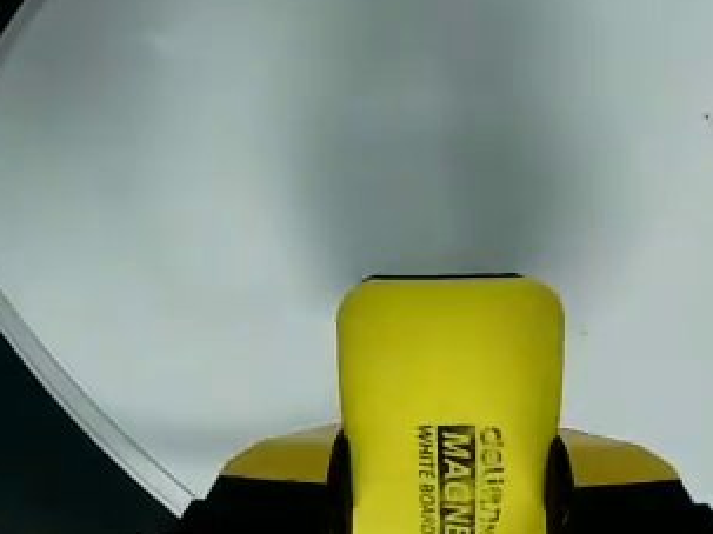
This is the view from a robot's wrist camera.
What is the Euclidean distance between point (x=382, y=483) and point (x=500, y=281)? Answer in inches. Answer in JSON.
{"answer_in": 1.9}

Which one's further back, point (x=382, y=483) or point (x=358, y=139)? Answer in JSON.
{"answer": "point (x=358, y=139)"}

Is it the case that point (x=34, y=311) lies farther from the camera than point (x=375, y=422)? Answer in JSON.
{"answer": true}

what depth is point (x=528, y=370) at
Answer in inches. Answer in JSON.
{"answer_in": 3.6}

